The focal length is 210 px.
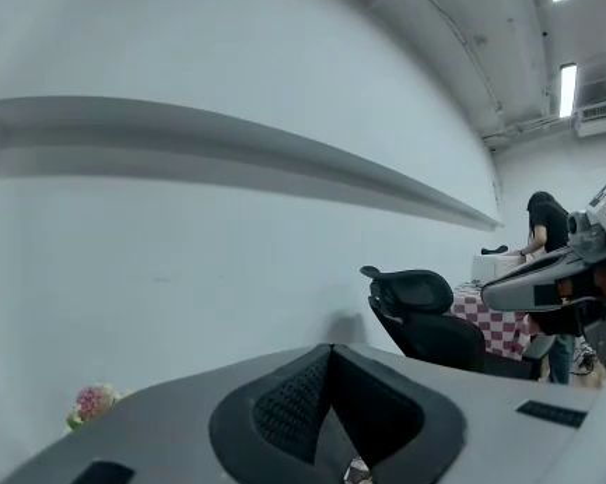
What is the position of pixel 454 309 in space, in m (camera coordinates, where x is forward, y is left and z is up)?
(1.285, -1.101, -0.509)

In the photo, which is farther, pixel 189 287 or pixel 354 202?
pixel 354 202

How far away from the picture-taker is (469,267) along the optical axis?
6.127 feet

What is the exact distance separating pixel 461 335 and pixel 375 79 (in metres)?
1.303

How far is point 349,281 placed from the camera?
2.987 feet

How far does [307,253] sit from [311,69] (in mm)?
751

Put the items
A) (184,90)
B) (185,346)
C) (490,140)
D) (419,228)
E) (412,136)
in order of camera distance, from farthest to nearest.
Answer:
1. (490,140)
2. (419,228)
3. (412,136)
4. (185,346)
5. (184,90)

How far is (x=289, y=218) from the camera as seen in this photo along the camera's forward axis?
30.91 inches

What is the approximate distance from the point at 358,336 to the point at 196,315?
27.27 inches

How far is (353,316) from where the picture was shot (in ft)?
2.964

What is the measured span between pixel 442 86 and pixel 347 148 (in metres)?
2.371

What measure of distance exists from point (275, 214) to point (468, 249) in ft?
7.263

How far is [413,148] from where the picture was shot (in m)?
1.100

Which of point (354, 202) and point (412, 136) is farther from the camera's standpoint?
point (412, 136)

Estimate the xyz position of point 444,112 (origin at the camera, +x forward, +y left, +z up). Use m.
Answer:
(1.649, -1.390, 1.326)

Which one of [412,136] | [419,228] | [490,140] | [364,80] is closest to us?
[364,80]

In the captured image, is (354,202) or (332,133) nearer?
(332,133)

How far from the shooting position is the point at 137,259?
20.40 inches

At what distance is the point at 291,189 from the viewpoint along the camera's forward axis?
80.5 cm

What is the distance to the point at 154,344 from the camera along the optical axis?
0.509m

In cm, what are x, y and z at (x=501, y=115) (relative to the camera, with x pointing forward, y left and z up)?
(218.8, -308.5, 205.5)

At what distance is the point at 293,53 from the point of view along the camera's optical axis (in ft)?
2.211

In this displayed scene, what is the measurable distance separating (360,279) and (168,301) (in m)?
0.764
